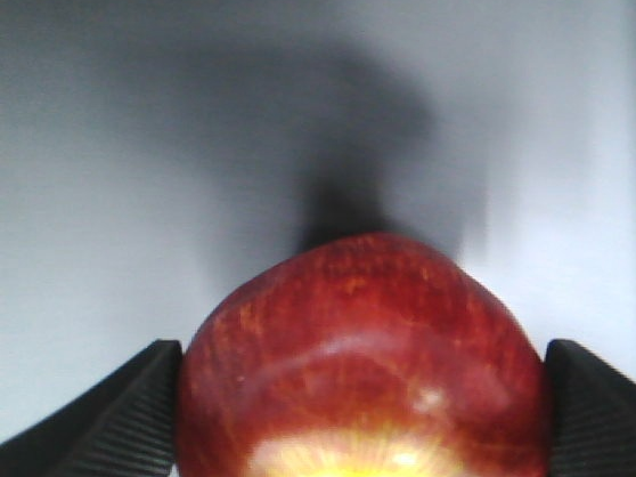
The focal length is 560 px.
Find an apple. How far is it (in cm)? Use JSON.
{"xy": [363, 393], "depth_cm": 9.3}
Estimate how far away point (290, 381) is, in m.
0.094
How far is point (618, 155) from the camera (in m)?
0.164
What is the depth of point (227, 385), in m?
0.098
